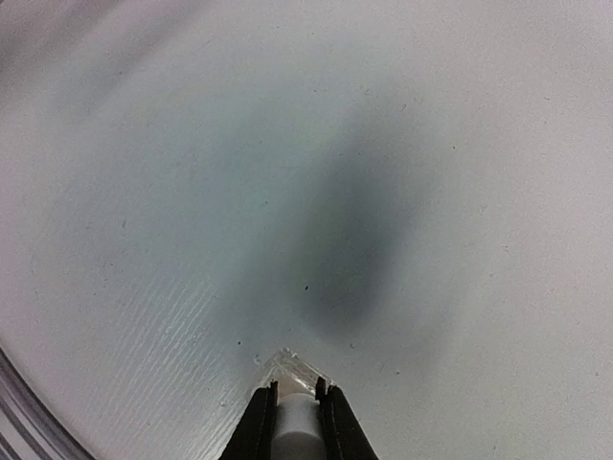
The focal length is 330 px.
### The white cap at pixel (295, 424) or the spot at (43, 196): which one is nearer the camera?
white cap at pixel (295, 424)

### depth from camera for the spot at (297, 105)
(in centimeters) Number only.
18.1

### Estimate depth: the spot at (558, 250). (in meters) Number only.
0.160

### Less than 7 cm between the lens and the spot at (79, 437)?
no

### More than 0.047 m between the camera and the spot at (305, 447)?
yes

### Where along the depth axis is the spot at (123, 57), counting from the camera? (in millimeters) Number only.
197

